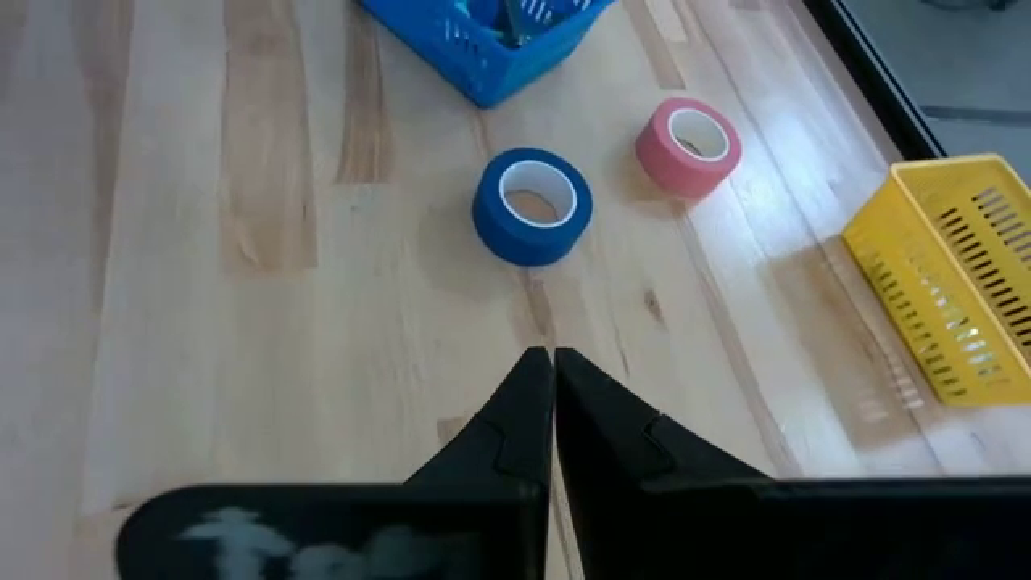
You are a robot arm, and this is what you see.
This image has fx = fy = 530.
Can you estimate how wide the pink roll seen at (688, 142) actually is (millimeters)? Approx. 57 mm
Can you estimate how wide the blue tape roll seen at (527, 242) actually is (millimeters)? Approx. 57 mm
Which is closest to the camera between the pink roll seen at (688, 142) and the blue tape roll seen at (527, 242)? The blue tape roll
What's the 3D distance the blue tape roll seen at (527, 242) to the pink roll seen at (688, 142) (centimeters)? Approx. 15.5 cm
